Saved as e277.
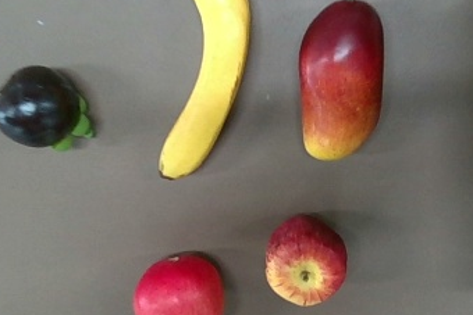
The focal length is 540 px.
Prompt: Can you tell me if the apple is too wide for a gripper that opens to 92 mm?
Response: no

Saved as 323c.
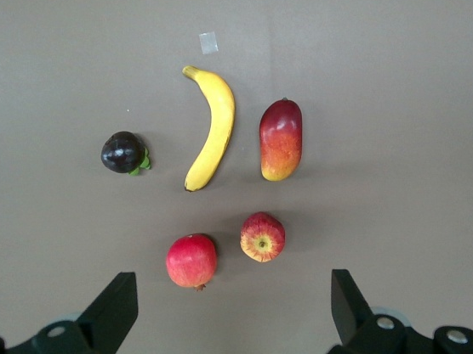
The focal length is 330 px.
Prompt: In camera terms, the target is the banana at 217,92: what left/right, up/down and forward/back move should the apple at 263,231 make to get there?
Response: left by 67 mm, up by 202 mm and back by 5 mm

